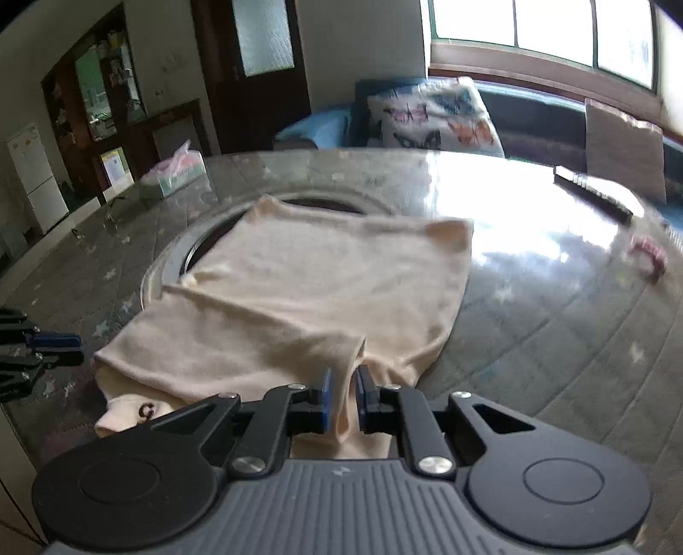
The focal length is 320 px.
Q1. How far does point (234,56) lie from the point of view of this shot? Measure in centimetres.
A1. 194.8 centimetres

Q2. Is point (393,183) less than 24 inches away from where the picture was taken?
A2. yes

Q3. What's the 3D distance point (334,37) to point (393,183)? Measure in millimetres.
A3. 1809 millimetres

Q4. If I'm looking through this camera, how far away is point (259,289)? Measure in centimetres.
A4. 29.9 centimetres

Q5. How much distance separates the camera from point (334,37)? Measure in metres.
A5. 1.501 metres

